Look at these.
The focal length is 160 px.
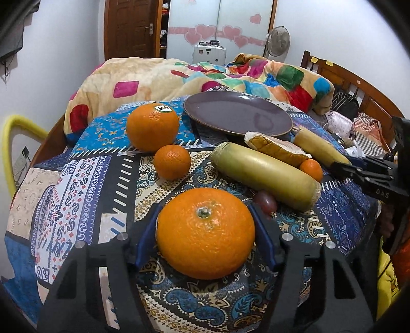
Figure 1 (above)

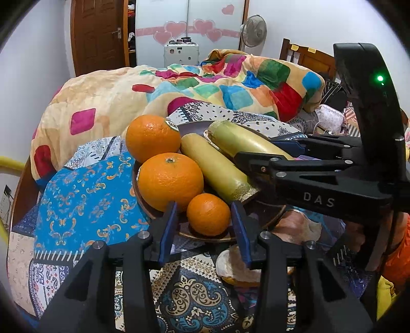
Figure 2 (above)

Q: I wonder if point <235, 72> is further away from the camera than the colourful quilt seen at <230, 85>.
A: yes
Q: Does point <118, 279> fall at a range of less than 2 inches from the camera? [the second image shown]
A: no
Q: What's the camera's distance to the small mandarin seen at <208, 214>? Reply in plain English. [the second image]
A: It's roughly 4.5 inches from the lens.
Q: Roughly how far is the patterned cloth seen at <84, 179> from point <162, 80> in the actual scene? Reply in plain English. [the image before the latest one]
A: ~18.6 inches
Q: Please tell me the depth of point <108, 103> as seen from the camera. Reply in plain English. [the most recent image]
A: Somewhere near 14.9 inches.
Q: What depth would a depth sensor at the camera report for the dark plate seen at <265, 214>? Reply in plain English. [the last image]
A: Depth: 5.6 inches.
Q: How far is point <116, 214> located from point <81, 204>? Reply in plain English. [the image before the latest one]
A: Roughly 1.8 inches in a straight line.
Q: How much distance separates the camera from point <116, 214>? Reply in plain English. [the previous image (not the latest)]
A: 4.7 inches from the camera.
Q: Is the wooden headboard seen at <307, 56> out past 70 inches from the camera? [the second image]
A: no
